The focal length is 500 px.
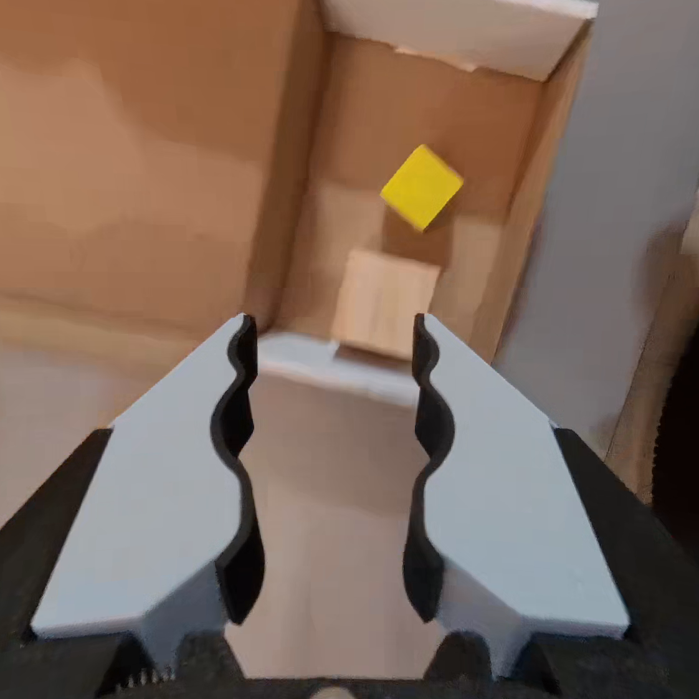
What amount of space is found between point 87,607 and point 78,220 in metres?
0.157

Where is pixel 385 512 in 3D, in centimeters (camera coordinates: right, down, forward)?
(1.9, 9.1, 26.9)

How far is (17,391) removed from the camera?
280 millimetres

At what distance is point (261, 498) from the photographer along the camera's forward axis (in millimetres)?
275

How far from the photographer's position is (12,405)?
11.06 inches

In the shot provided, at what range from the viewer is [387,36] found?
232 mm

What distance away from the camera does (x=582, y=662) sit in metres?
0.057

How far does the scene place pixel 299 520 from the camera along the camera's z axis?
27.4cm

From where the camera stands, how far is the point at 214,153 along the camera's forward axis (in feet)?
0.633

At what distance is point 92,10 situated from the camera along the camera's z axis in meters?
0.171

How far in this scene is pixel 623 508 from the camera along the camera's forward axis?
78mm

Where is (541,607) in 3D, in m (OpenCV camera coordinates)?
(0.025, 0.034, 0.063)

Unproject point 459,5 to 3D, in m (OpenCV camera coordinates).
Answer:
(0.040, -0.125, 0.195)
